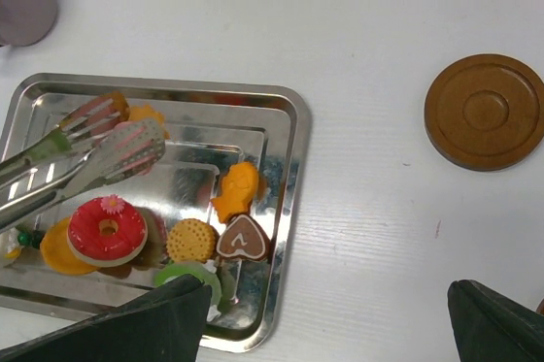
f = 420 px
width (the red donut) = 0.07 m
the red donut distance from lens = 0.40 m
